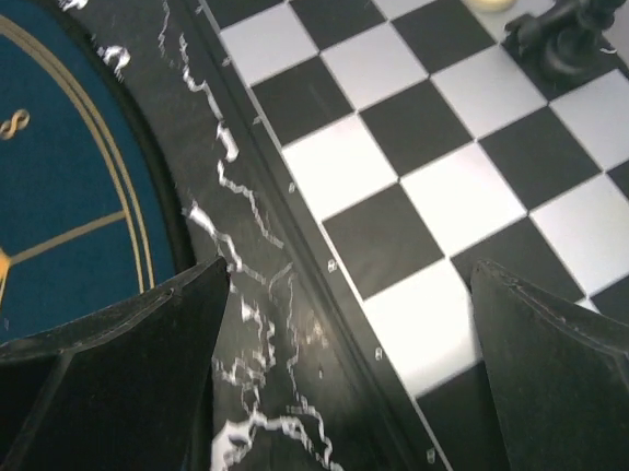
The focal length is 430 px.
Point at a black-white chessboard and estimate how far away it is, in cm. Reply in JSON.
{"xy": [433, 159], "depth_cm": 17.0}
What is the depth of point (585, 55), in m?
0.168
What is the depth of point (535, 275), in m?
0.152
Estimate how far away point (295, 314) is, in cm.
19.0
